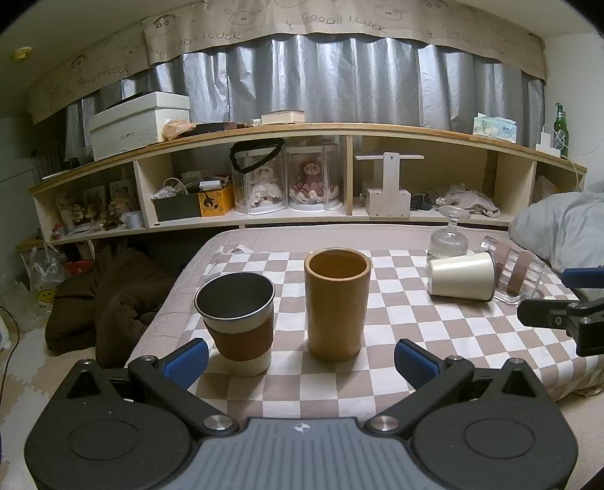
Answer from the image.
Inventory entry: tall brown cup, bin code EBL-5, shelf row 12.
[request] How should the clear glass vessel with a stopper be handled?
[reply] Gently, keeping it upright.
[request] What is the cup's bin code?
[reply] The cup's bin code is EBL-5.
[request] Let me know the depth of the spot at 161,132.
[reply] From the lens, the spot at 161,132 is about 74.9 cm away.
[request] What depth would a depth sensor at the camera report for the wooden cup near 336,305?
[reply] The distance between the lens and the wooden cup near 336,305 is 28.6 cm.
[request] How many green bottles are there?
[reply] Just one.
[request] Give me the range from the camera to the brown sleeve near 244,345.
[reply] The distance from the camera to the brown sleeve near 244,345 comes out to 28.0 cm.
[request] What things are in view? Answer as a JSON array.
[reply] ["robot gripper", "cups", "glass vessels", "checkered cloth", "bed", "shelf", "storage box", "dolls in clear cases", "green bottle", "tissue pack", "curtain"]
